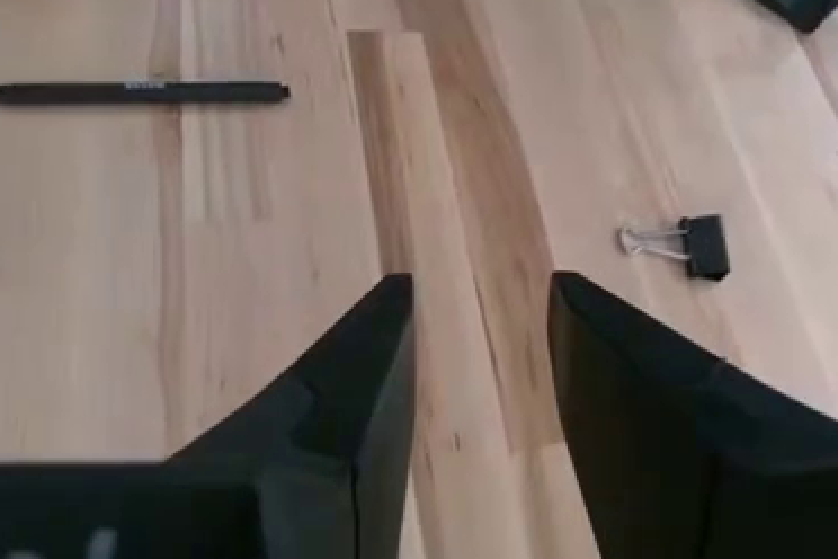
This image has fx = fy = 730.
**Question:** Would the gripper still be short of the black pen after advancing 40 cm in the direction it points?
1. No
2. Yes
**Answer:** 1.

**Question:** Where does the black pen sit, left or right, with respect to the gripper?
1. right
2. left
**Answer:** 2.

